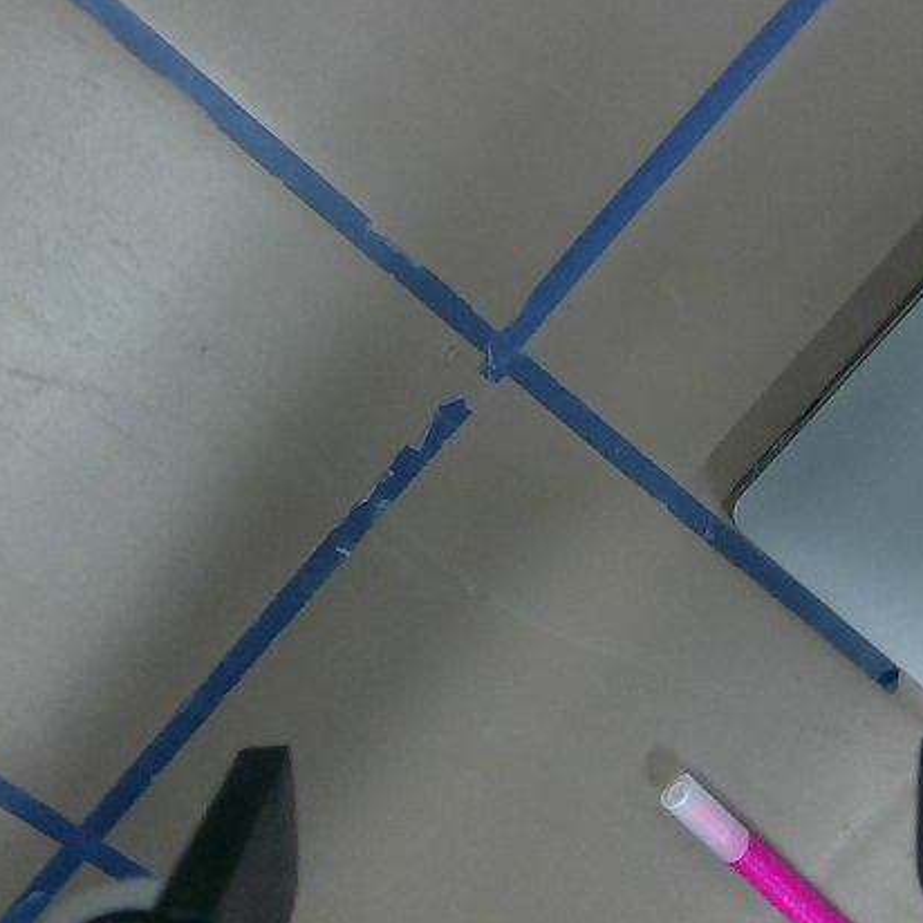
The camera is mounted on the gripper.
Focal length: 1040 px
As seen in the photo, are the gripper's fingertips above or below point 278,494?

Below

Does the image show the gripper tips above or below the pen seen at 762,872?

Above

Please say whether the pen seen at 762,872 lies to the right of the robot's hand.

Yes

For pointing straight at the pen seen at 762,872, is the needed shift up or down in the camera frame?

Down

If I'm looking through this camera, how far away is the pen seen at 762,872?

406mm

